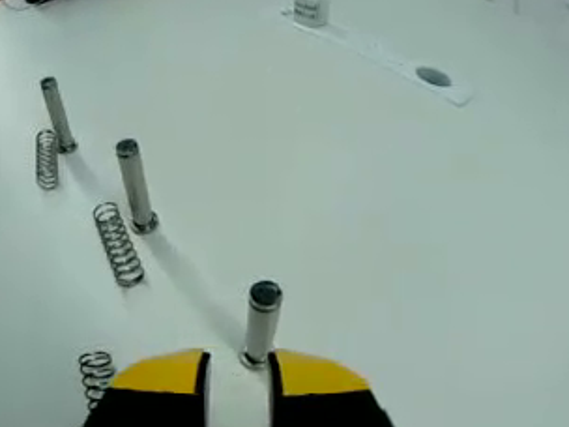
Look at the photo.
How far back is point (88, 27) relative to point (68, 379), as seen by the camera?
Along the optical axis, point (88, 27) is offset behind point (68, 379) by 26 cm.

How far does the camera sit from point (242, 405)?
Looking through the camera, point (242, 405) is about 16 cm away.

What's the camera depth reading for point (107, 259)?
From the lens, point (107, 259) is about 20 cm away.

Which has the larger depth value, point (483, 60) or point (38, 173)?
Of point (483, 60) and point (38, 173), the more distant from the viewpoint is point (483, 60).

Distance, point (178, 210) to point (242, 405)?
Point (178, 210) and point (242, 405) are 12 cm apart.

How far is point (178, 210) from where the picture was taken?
Point (178, 210) lies at roughly 23 cm from the camera.

